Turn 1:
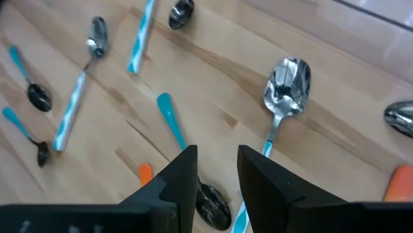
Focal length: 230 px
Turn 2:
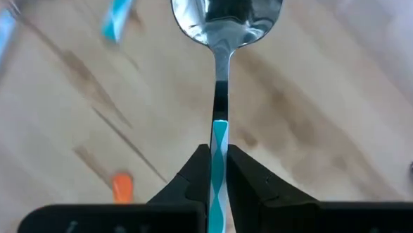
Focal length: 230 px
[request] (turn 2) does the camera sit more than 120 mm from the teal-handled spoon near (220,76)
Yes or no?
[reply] No.
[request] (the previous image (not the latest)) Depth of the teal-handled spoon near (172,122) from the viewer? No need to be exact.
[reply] 274 mm.
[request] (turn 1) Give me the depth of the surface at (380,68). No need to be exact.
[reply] 208 mm.
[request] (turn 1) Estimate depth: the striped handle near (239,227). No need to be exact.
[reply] 227 mm.
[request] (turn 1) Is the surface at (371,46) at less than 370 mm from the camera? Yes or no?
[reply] Yes.
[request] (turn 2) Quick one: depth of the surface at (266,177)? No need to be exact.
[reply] 74 mm.
